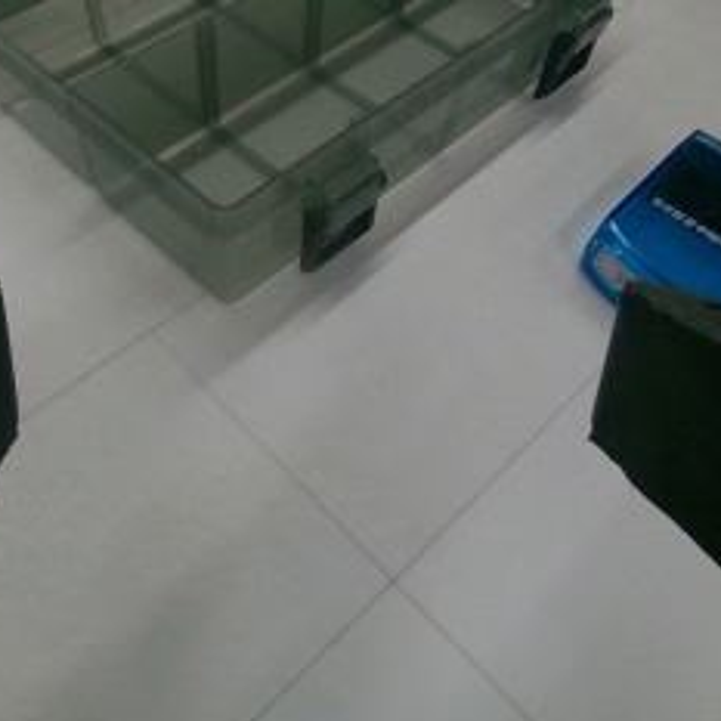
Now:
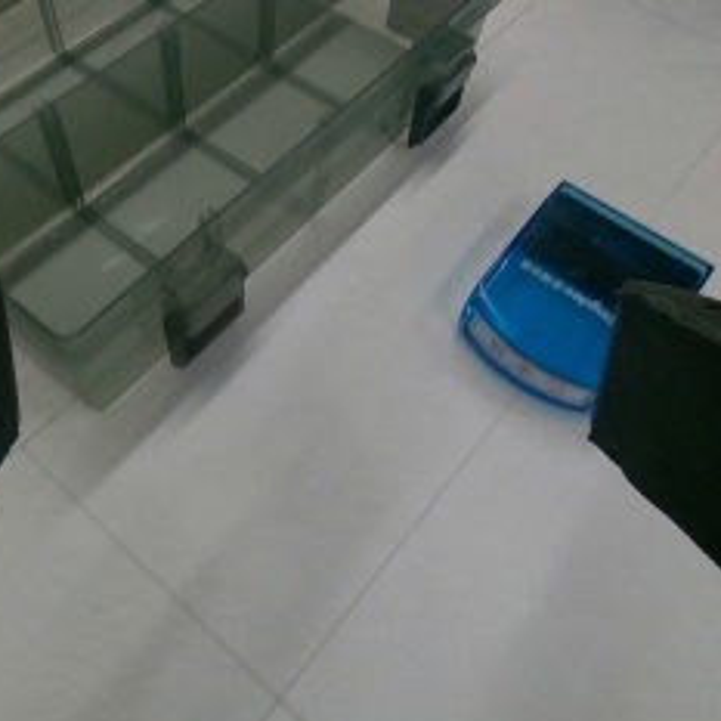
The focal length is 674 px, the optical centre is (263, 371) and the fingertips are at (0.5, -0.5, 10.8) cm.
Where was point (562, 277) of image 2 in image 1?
[695, 216]
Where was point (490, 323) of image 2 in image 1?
[619, 255]
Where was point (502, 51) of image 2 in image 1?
[627, 23]
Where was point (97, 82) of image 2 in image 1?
[235, 24]
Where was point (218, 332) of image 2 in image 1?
[347, 243]
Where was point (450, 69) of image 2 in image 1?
[587, 18]
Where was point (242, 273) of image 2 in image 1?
[381, 184]
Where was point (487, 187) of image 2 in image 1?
[611, 141]
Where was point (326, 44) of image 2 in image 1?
[453, 4]
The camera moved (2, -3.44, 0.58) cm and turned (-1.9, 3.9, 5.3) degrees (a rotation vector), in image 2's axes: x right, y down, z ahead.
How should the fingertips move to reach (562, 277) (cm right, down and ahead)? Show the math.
In image 1: (695, 216)
Lens distortion: small
With the camera's turn undone = (695, 216) rotated by (1.9, -3.9, -5.3) degrees = (620, 163)
Shift in y = 163 - 277 = -114 px
Pixels from centre = 163 - 371 = -208 px
Depth = (focal length · move down - pixels from centre · move ahead) / shift = (674 · (-3.44) - (-208) · 0.58) / (-114) = (-2318.56 - (-120.64)) / (-114) = -2197.92 / (-114) = 19.3 cm
Right of the camera = (x - centre x) · depth / focal length = (562 - 263) · 19.3 / 674 = 8.6 cm
Down from the camera = (y - centre y) · depth / focal length = (277 - 371) · 19.3 / 674 = -2.7 cm
Offset = (right, down, depth) - fingertips = (8.6, -2.7, 19.3) - (0.5, -0.5, 10.8) = (8.1, -2.2, 8.5) cm
Between the fingers? no
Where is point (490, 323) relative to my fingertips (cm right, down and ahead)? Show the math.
In image 1: (619, 255)
Lens distortion: small
With the camera's turn undone = (619, 255) rotated by (1.9, -3.9, -5.3) degrees = (552, 206)
Shift in y = 206 - 323 = -117 px
Pixels from centre = 206 - 371 = -165 px
Depth = (focal length · move down - pixels from centre · move ahead) / shift = (674 · (-3.44) - (-165) · 0.58) / (-117) = (-2318.56 - (-95.7)) / (-117) = -2222.86 / (-117) = 19.0 cm
Right of the camera = (x - centre x) · depth / focal length = (490 - 263) · 19.0 / 674 = 6.4 cm
Down from the camera = (y - centre y) · depth / focal length = (323 - 371) · 19.0 / 674 = -1.4 cm
Offset = (right, down, depth) - fingertips = (6.4, -1.4, 19.0) - (0.5, -0.5, 10.8) = (5.9, -0.9, 8.2) cm
Between the fingers? no
